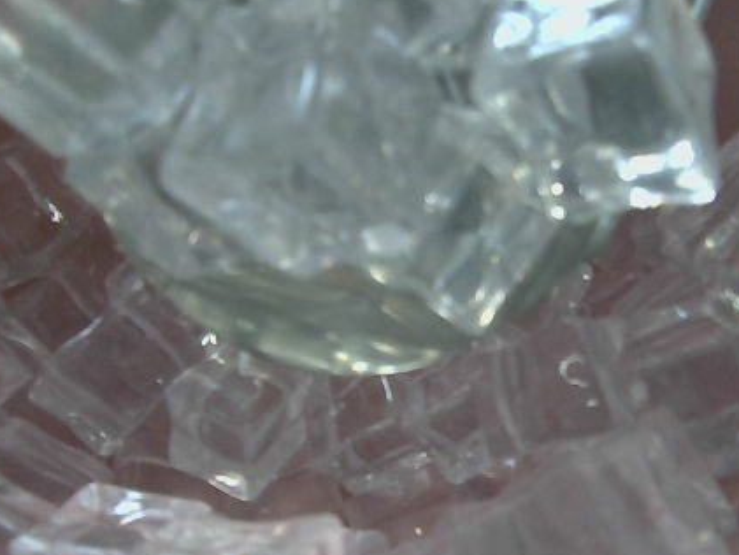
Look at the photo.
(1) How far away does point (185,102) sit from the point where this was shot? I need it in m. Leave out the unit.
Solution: 0.131
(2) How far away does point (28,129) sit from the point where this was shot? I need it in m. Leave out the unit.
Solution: 0.129
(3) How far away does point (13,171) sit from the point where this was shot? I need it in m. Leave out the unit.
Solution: 0.187
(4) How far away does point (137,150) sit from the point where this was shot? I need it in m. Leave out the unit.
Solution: 0.130
